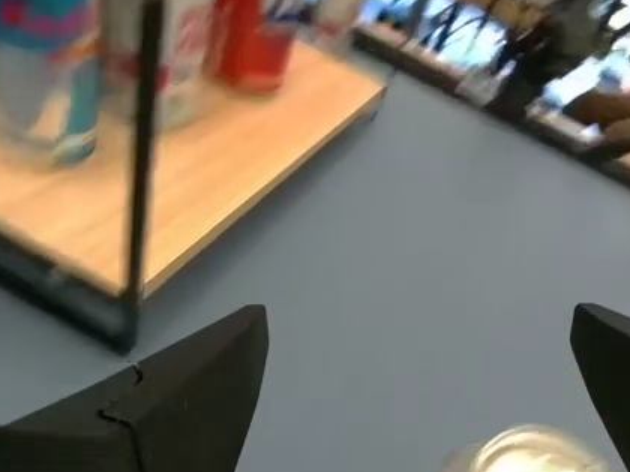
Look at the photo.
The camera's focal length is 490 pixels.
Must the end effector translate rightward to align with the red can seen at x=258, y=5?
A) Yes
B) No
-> B
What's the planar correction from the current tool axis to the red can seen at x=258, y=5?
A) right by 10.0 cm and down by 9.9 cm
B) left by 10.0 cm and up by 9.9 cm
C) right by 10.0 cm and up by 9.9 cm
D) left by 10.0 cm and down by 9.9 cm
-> B
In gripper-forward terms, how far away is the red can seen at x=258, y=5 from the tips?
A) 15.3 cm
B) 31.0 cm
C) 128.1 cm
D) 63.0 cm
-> B
